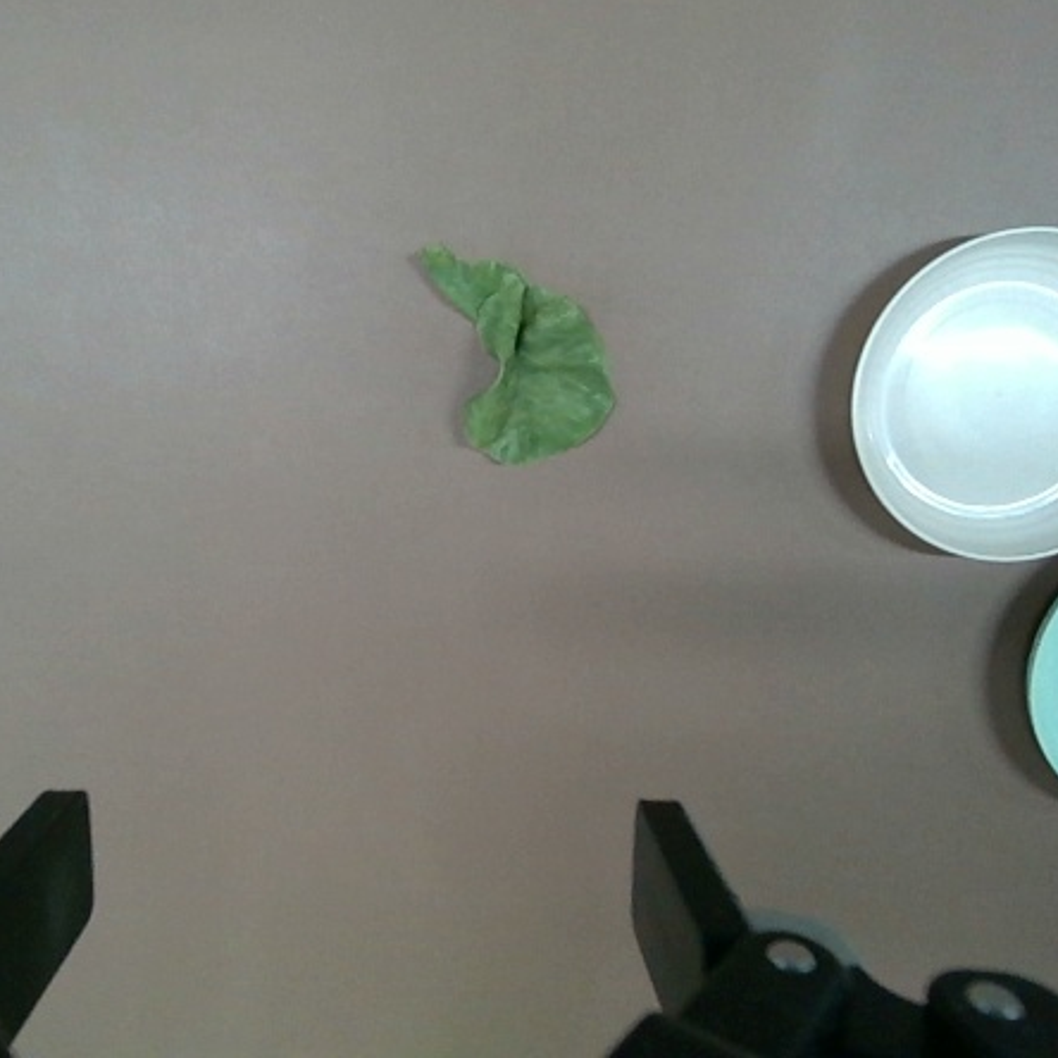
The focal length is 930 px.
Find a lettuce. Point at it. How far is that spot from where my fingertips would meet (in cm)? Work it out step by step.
Where the fingertips would meet: pixel (364, 845), depth ≈ 16.4 cm
Lettuce: pixel (530, 361), depth ≈ 56.5 cm
Forward = object depth - fingertip depth = 56.5 - 16.4 = 40.1 cm
Right of the fingertips ≈ 7.6 cm
Down from the fingertips ≈ -14.5 cm
Total distance = √(forward² + right² + down²) = √(40.1² + 7.6² + (-14.5)²) = 43.3 cm
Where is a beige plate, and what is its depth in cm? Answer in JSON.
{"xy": [1011, 391], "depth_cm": 56.0}
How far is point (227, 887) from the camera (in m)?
0.628
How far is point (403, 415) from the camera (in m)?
0.576
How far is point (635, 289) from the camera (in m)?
0.561
